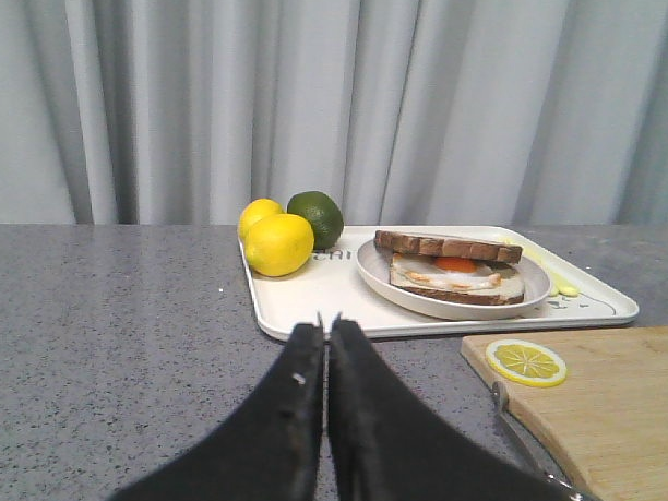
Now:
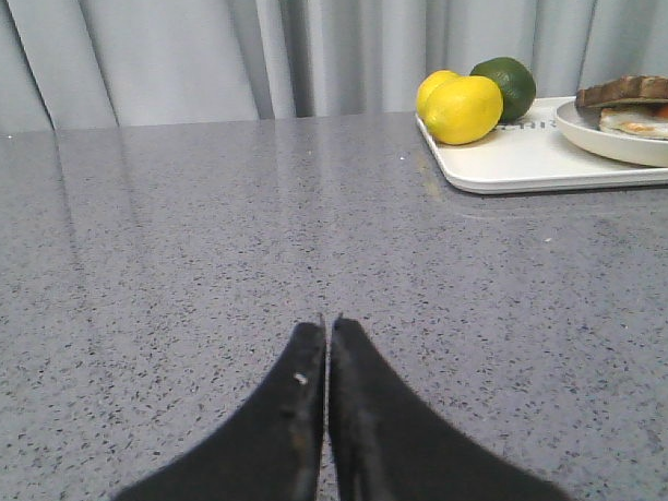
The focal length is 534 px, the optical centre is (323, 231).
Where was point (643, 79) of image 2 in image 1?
[421, 239]
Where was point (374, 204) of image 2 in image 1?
[187, 353]
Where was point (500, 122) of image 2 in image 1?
[313, 252]
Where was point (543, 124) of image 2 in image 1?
[349, 255]
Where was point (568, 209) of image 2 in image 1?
hidden
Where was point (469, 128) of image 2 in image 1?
[284, 264]
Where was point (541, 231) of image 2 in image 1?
hidden
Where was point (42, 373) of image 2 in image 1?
out of view
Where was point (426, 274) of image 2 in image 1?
hidden
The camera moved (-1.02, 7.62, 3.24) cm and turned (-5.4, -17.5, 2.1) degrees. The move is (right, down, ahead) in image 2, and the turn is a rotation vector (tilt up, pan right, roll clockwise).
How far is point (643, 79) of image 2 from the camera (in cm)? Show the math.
In image 1: (421, 239)
Lens distortion: small
Without the rotation = (421, 239) rotated by (5.4, 17.5, -2.1) degrees = (606, 179)
Disparity in y = 179 - 79 = 100 px
Pixels from centre = 179 - 231 = -52 px
Depth = (focal length * move down - pixels from centre * move ahead) / disparity = (534 * 7.62 - (-52) * 3.24) / 100 = (4069.08 - (-168.48)) / 100 = 4237.56 / 100 = 42.4 cm
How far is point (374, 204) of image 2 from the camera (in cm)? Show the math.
In image 1: (187, 353)
Lens distortion: small
Without the rotation = (187, 353) rotated by (5.4, 17.5, -2.1) degrees = (357, 300)
Disparity in y = 300 - 204 = 96 px
Pixels from centre = 300 - 231 = 69 px
Depth = (focal length * move down - pixels from centre * move ahead) / disparity = (534 * 7.62 - 69 * 3.24) / 96 = (4069.08 - 223.56) / 96 = 3845.52 / 96 = 40.1 cm
